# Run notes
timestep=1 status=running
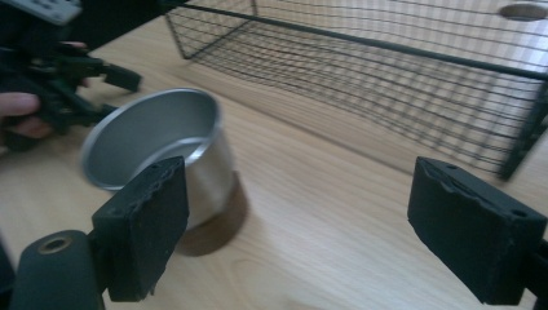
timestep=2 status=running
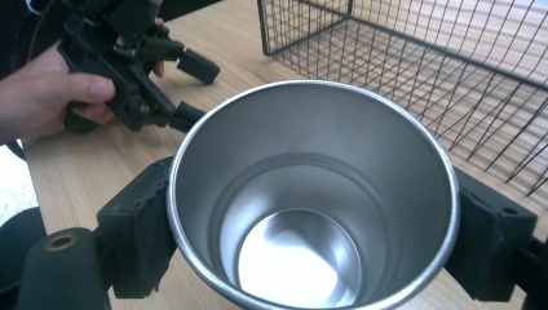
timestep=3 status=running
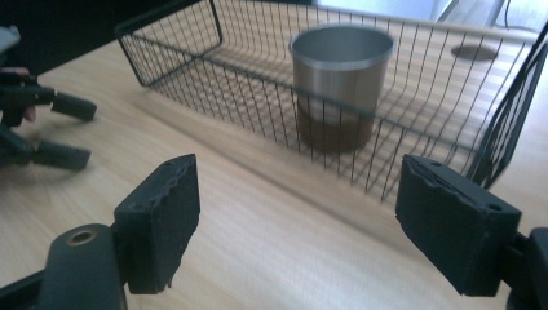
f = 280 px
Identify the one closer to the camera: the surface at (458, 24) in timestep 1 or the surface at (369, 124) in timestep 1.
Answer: The surface at (369, 124) in timestep 1.
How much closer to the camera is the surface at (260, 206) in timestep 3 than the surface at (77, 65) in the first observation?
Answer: 77 mm.
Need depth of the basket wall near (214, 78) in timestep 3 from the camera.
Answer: About 370 mm.
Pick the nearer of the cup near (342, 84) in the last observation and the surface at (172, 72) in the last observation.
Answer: The cup near (342, 84) in the last observation.
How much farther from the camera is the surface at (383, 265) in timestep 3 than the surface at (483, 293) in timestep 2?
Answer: 110 mm.
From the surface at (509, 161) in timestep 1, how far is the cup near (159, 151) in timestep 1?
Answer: About 230 mm.
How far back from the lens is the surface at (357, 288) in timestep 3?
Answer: About 169 mm.
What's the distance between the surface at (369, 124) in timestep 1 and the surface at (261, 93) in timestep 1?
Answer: About 121 mm.
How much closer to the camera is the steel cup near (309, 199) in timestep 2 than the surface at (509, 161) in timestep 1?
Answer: 53 mm.
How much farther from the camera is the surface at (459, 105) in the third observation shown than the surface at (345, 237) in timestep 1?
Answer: 97 mm.
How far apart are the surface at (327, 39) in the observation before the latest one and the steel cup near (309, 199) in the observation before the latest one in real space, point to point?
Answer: About 288 mm.
